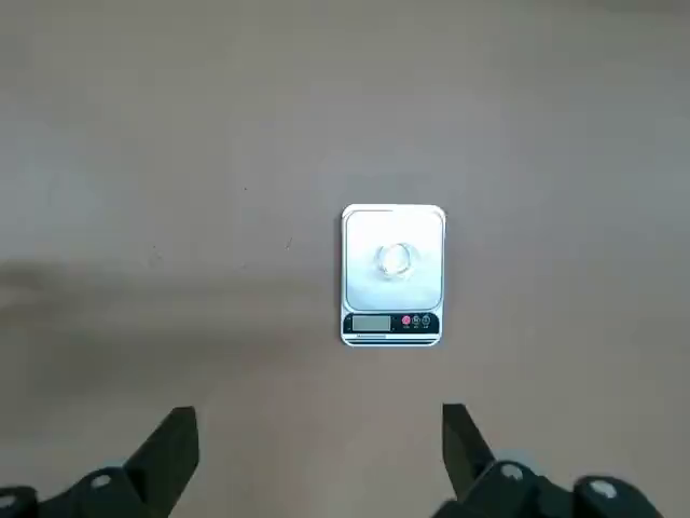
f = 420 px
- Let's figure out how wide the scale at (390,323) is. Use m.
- about 0.142 m
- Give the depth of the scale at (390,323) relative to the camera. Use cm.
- about 59.8 cm
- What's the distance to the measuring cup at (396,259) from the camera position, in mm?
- about 579 mm
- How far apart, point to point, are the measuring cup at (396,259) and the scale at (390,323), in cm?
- about 9.3 cm
